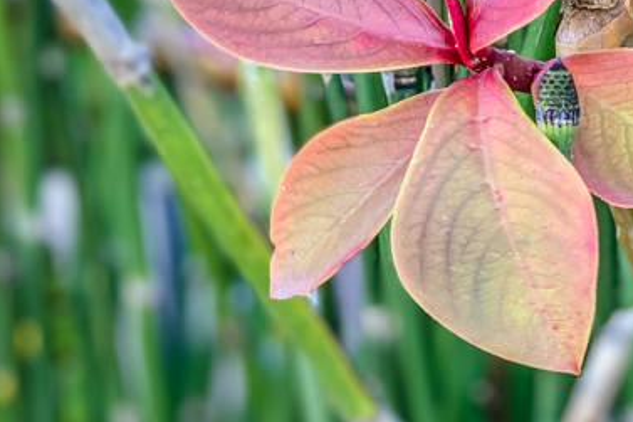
Q: How far does the camera sit from the rosette of leaves @ x=465, y=130?
A: The depth is 12.8 in.
Q: what is distance of the pink leaf @ x=499, y=229 to the camera
A: It's roughly 12.5 in from the lens.
Q: Taking depth into account, what's the distance between the pink leaf @ x=499, y=229 and the rosette of leaves @ x=465, y=130?
A: The distance is about 0.8 in.
Q: How far is point x=544, y=253 from me, looking through this camera?
A: 12.4 in.
Q: What is the distance between point x=351, y=211 and point x=470, y=157, measured point to point?
A: approx 1.1 in
Q: How far does the camera sit from point x=351, y=211?
A: I'd estimate 13.0 in.
Q: Give me the depth of point x=415, y=221.
A: Its depth is about 12.5 in.
